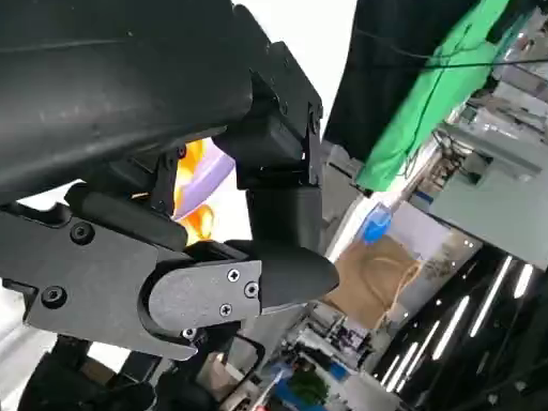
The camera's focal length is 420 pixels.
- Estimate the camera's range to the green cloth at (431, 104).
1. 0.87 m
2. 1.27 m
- 1
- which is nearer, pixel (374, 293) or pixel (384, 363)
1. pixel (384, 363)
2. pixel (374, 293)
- 2
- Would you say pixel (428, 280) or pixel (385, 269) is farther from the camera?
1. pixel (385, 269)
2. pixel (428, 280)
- 2
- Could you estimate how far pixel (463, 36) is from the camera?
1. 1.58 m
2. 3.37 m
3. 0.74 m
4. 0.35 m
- 3
